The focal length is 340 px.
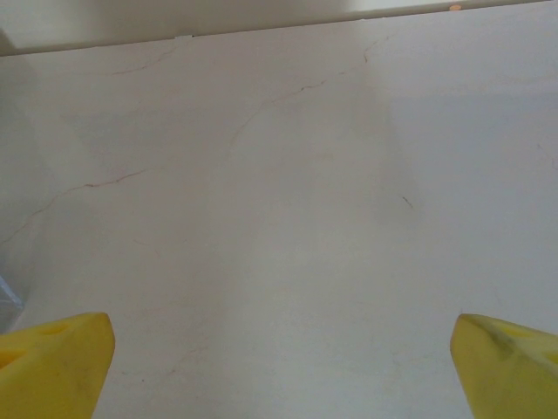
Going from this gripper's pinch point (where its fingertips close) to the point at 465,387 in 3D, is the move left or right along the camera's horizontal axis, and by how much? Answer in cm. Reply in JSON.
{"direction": "right", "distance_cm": 4.8}

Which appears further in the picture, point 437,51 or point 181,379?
point 437,51

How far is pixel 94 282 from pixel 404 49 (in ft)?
1.014

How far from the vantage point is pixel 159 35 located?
0.422 metres

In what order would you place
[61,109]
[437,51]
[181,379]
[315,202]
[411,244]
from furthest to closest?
[61,109] > [437,51] > [315,202] > [411,244] > [181,379]

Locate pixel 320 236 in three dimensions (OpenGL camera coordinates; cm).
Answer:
(2.5, -1.6, -19.8)

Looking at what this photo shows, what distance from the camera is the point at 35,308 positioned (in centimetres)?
19.8

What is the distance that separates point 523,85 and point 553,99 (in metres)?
0.023

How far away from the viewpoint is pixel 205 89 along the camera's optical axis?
319 millimetres

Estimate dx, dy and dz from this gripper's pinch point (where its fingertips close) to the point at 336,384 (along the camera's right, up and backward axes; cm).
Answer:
(2.4, -4.3, -5.5)

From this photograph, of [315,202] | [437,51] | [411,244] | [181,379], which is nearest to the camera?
[181,379]

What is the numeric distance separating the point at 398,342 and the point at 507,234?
0.085 metres

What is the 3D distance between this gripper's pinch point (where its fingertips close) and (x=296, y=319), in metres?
0.078

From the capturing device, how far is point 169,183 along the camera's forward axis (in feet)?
0.805

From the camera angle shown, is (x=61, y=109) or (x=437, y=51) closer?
(x=437, y=51)

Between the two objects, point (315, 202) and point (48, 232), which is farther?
point (48, 232)

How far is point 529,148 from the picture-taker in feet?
0.697

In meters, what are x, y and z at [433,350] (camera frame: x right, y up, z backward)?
(0.069, -0.062, -0.150)

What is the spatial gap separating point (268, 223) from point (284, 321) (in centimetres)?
6.2

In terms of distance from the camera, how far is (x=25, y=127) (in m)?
0.331

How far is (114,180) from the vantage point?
0.847 ft

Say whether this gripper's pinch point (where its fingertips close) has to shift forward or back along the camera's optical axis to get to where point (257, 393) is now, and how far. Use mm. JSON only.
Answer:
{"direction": "forward", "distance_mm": 57}

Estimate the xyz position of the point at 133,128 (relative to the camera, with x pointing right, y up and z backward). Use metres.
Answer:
(-0.125, 0.070, -0.297)

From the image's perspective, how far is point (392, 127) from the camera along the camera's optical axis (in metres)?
0.245

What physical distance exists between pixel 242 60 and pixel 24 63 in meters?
0.302

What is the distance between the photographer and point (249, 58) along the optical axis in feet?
1.121

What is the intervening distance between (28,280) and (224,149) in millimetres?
154
